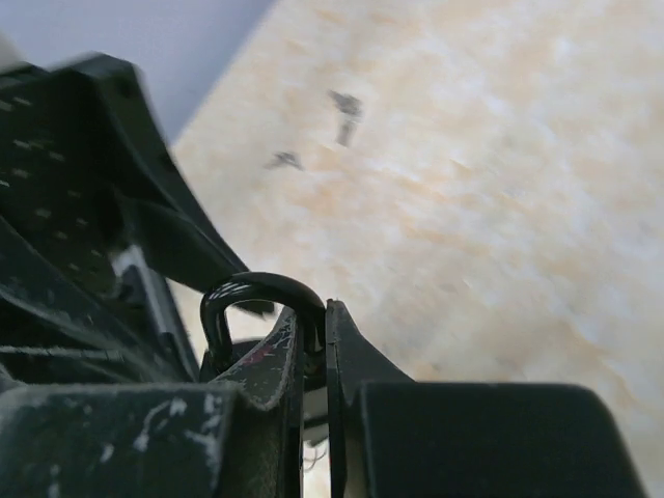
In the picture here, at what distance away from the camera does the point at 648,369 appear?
0.203m

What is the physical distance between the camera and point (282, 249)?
401 mm

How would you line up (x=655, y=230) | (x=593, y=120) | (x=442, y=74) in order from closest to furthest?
(x=655, y=230) < (x=593, y=120) < (x=442, y=74)

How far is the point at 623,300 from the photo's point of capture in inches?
8.62

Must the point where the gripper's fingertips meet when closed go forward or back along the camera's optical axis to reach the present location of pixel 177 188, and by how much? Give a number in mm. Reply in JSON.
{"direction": "forward", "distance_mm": 27}

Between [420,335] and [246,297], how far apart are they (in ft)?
0.621

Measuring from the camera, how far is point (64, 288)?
5.29 inches

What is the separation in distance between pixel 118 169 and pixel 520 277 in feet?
0.762

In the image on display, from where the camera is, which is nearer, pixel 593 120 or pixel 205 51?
pixel 593 120

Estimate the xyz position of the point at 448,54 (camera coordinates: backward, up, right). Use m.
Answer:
(-0.356, 0.175, 0.103)

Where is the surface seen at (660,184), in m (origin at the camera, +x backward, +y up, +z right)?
(-0.227, 0.039, 0.185)

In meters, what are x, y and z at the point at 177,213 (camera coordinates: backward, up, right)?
(-0.174, 0.017, -0.066)

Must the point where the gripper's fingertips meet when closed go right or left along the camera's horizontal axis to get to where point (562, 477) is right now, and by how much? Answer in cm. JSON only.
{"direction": "right", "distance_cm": 2.1}

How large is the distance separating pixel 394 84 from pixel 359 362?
352mm

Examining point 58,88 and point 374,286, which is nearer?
point 58,88

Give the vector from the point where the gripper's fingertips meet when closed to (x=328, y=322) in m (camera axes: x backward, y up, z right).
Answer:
(0.031, 0.000, 0.003)

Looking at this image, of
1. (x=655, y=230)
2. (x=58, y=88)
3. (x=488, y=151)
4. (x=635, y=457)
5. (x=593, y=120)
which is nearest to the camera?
(x=58, y=88)

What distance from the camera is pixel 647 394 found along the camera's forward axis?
0.200m

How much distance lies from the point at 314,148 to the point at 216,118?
0.233 meters

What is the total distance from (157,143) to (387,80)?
28.2cm

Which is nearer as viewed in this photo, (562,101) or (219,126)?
(562,101)

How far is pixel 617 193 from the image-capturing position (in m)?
0.238

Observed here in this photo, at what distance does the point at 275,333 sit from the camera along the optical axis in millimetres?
109

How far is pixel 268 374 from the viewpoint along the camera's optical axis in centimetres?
8.1

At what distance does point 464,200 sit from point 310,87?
257mm

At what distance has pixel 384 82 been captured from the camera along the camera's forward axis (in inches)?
15.54

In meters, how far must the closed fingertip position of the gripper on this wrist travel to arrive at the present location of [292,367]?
0.063
